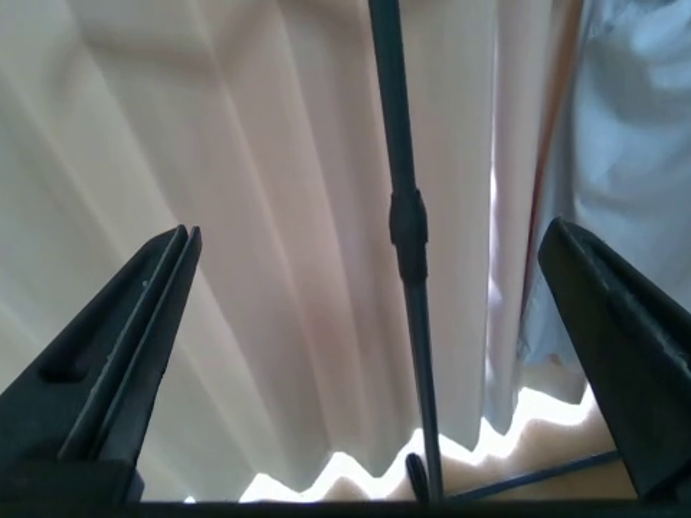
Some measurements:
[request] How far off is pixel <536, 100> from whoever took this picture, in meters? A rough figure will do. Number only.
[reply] 0.46
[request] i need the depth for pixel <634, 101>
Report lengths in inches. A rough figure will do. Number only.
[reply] 17
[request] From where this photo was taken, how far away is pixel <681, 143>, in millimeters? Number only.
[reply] 436
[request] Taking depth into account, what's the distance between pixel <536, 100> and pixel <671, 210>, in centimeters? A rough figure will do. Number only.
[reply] 19
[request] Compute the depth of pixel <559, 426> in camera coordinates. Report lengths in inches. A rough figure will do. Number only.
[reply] 41
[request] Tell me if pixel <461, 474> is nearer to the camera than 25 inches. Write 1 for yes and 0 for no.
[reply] 0
